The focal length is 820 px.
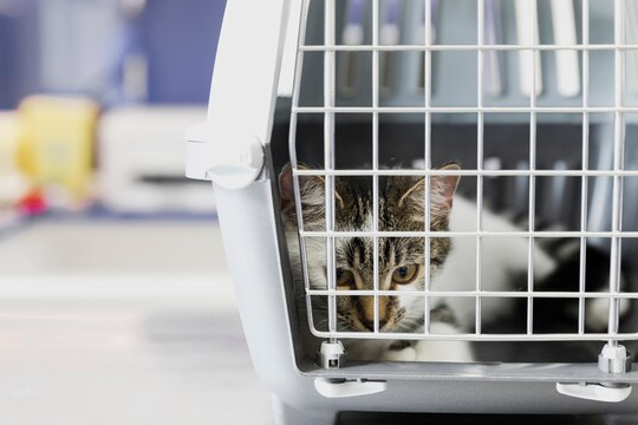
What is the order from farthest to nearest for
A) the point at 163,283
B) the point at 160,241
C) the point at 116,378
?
the point at 160,241
the point at 163,283
the point at 116,378

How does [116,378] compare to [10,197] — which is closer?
[116,378]

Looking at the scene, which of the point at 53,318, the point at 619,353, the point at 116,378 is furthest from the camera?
the point at 53,318

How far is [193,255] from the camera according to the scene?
222 cm

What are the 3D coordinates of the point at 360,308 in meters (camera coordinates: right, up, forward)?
(0.04, -0.09, 0.73)

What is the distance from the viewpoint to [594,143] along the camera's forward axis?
0.98 metres

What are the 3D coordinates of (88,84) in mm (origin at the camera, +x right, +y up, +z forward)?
(-836, 464, 2976)

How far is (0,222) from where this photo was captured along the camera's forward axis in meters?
2.53

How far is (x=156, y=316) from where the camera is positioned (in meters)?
1.07

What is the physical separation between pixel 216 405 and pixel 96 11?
8.38 ft

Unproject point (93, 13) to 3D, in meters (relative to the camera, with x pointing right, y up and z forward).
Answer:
(-0.82, 0.73, 3.00)

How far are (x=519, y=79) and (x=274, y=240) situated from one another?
28.4 inches

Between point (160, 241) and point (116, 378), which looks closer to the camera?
point (116, 378)

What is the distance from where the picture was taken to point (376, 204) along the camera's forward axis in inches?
23.8

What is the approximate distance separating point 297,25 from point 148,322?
548mm

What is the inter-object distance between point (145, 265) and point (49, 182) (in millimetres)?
927

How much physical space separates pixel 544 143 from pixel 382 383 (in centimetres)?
52

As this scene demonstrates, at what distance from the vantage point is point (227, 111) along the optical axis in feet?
1.80

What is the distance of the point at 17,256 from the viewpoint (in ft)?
6.62

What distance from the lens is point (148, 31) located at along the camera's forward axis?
292 cm

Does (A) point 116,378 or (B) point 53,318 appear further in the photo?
(B) point 53,318

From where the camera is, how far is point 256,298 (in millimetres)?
580

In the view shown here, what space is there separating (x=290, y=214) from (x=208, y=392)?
0.20 metres
